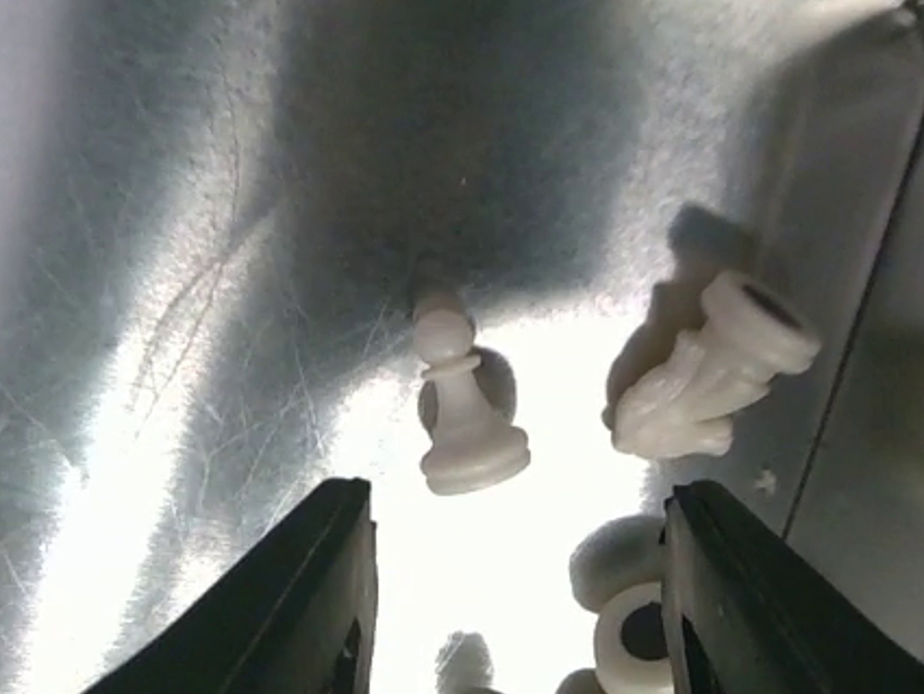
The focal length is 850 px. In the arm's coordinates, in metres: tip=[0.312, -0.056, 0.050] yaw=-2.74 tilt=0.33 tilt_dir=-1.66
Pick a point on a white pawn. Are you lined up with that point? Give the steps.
White pawn: at (481, 451)
Going straight down, the gripper lands at: (491, 442)
Gap right in the image ≈ -0.002 m
Gap up in the image ≈ -0.001 m
Image right, in the arm's axes = (cos(yaw), sin(yaw)) = (cos(-2.74), sin(-2.74)) = (-0.920, -0.391)
Image up, in the arm's axes = (-sin(yaw), cos(yaw)) = (0.391, -0.920)
Move = gap right * image right + gap up * image up = -0.002 * (-0.920, -0.391) + (-0.001) * (0.391, -0.920) = (0.001, 0.002) m
New position = tip + move = (0.312, -0.056) + (0.001, 0.002) = (0.313, -0.054) m
Distance to move = sqrt(0.001^2 + 0.002^2) = 0.002 m
Lined up (within 0.02 m)? 0.002 < 0.02, so yes
